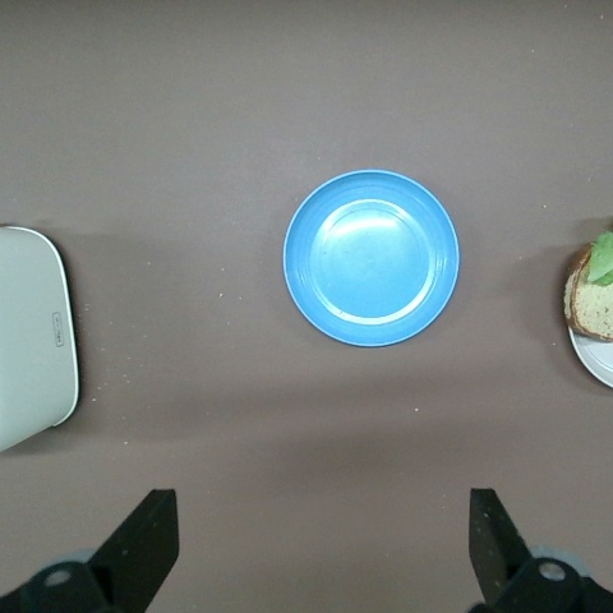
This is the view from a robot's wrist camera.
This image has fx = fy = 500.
You point straight at the blue plate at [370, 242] after moving 26 mm right and 107 mm up.
Relative to the camera, the blue plate sits at a depth of 575 mm.
Ignoring sideways offset, the white toaster is ahead of the fingertips along the gripper's pointing direction by 294 mm.
The white toaster lies to the gripper's left.
